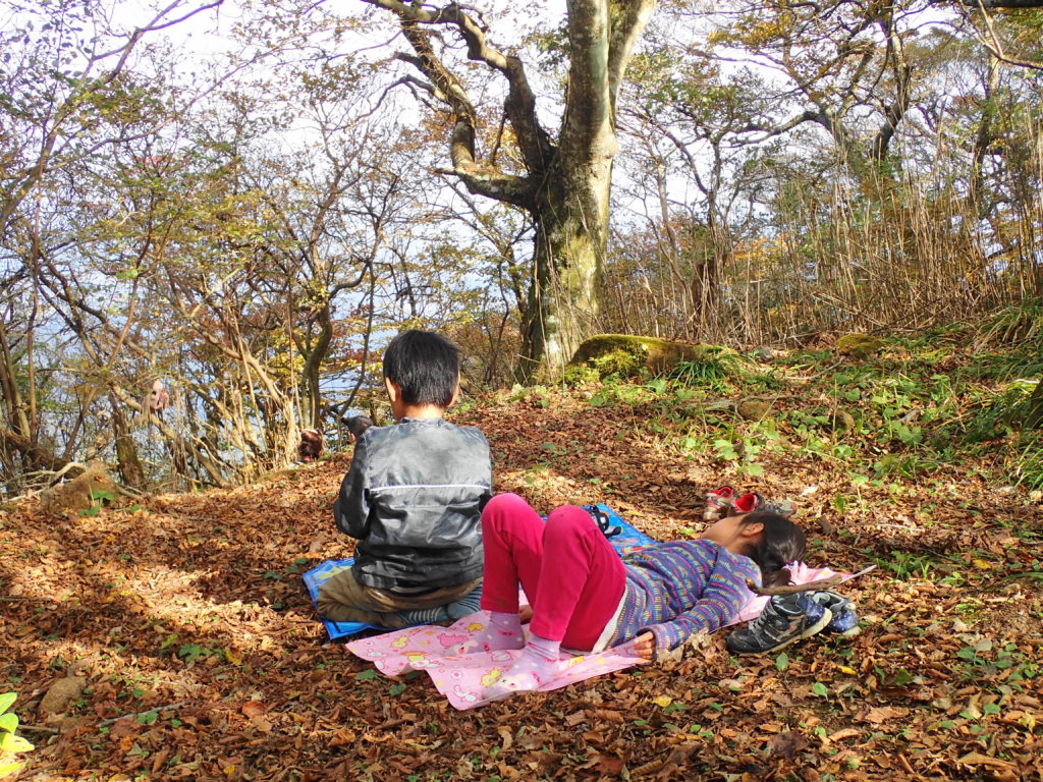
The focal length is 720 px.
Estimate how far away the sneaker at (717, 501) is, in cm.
359.8
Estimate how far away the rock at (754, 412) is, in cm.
504.3
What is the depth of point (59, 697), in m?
2.35
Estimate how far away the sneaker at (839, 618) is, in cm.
237.5
